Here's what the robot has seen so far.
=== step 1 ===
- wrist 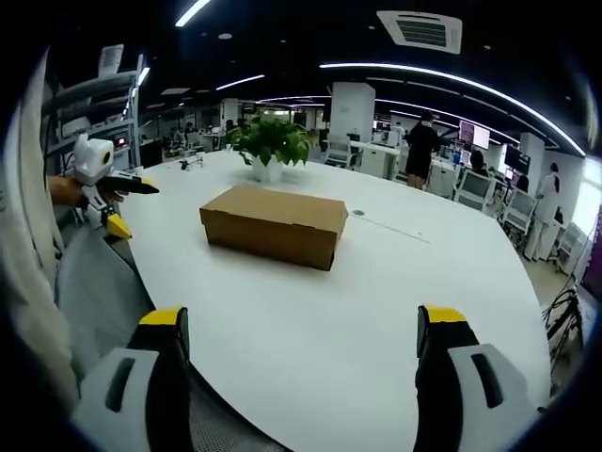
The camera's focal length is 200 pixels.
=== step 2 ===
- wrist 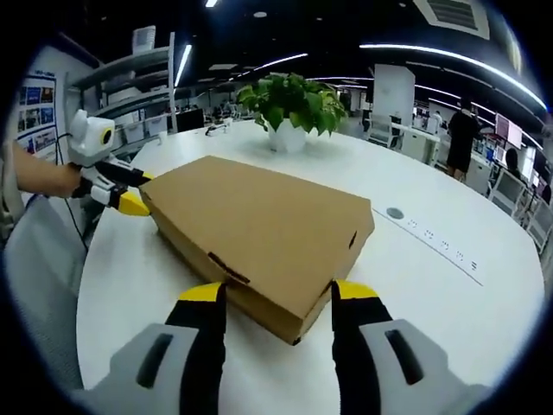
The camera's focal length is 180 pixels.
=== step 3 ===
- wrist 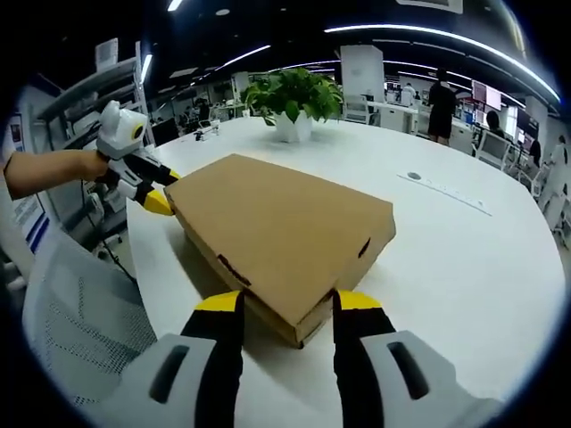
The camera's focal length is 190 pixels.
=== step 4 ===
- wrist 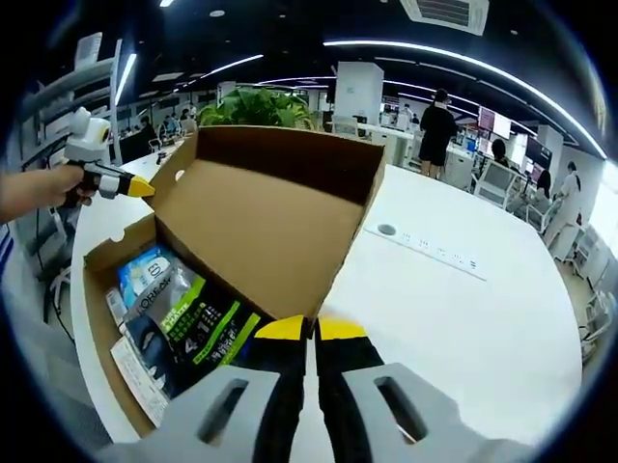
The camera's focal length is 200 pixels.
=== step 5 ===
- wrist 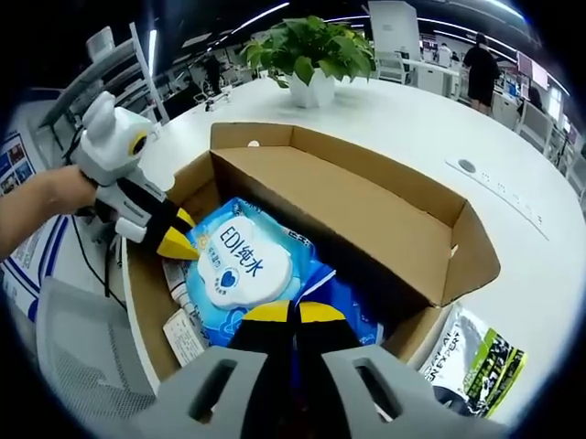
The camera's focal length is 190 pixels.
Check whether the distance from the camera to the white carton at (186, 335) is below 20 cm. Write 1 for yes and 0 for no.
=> 1
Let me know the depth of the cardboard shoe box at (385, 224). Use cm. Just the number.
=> 13.9
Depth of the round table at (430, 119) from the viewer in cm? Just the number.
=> 37.9
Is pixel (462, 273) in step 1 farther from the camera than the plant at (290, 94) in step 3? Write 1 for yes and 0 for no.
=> 0
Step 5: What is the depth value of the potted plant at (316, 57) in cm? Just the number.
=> 36.1
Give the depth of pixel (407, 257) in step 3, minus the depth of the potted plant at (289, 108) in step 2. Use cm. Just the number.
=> -29.7
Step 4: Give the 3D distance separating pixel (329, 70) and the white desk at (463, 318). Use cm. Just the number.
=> 638.5
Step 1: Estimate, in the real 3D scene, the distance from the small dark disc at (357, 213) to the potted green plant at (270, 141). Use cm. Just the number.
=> 44.9
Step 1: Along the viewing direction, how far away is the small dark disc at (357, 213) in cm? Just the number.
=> 63.0
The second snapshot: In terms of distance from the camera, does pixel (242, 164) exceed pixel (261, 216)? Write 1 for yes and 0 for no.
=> 1
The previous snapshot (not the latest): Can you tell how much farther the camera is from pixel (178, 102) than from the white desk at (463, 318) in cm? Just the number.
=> 434.8
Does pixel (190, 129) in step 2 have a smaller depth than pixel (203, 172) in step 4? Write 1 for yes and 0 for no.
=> 0
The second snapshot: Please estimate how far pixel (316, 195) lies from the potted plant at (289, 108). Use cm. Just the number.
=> 44.7
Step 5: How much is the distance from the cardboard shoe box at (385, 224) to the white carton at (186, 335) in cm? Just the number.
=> 17.6
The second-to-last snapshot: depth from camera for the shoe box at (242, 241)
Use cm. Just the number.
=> 18.8
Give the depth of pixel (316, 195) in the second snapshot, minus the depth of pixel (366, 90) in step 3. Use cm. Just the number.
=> -401.8
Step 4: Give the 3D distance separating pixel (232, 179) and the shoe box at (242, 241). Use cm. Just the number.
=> 9.0
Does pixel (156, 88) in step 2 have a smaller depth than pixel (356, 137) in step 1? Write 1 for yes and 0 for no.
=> 1
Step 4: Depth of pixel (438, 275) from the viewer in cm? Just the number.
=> 30.0
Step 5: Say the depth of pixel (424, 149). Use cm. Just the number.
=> 29.5
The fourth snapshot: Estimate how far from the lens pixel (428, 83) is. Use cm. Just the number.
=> 396.5
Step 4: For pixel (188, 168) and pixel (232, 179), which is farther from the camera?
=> pixel (188, 168)
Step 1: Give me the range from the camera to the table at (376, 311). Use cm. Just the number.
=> 29.0
